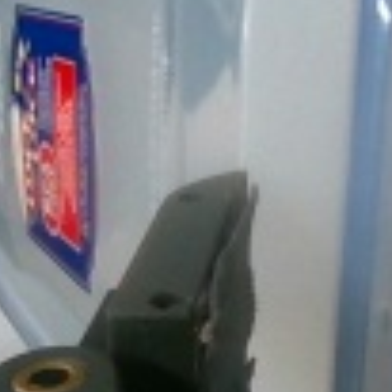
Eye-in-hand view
distance from camera to point <17, 100>?
[a] 34.3 centimetres
[b] 53.5 centimetres
[c] 14.2 centimetres
[d] 22.1 centimetres
d
Okay, point <371, 157> versus point <20, 74>: which one's closer to the camera?
[a] point <20, 74>
[b] point <371, 157>
b
If I'm looking through this camera, how far away is point <43, 207>?
[a] 21.3 centimetres
[b] 41.7 centimetres
[c] 81.6 centimetres
a
i need the depth for point <100, 363>
[a] 14.5 centimetres
[b] 7.0 centimetres
b
Determine whether point <25, 43> or point <104, 111> is closer to the camera.
[a] point <104, 111>
[b] point <25, 43>
a
distance point <371, 157> and point <104, 111>
[a] 10.1 centimetres
[b] 28.7 centimetres
[c] 17.0 centimetres
a
